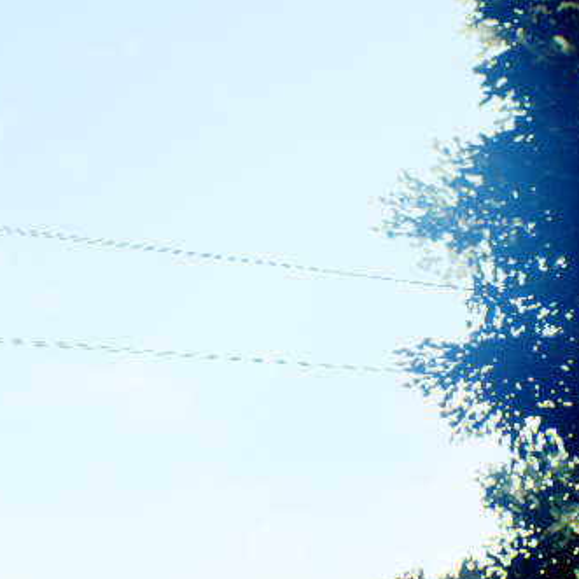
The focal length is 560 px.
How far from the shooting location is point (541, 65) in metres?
4.92

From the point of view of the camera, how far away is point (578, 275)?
4190 millimetres

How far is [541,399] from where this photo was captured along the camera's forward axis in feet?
29.6

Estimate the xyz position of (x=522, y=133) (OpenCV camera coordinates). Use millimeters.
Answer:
(2040, -1380, 5119)

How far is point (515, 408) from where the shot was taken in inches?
333

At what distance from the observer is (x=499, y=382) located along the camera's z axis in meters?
9.14

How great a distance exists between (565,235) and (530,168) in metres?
0.51

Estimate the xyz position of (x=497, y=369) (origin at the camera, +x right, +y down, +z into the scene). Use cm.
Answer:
(296, 116, 825)

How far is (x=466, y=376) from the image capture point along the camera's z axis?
930cm

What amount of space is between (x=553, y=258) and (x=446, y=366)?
4.77 m

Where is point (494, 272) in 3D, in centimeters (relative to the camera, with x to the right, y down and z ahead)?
(337, -29, 958)

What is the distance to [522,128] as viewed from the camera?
5.02 m

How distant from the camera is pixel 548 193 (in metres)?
4.05

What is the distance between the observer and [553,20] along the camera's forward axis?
18.1 feet
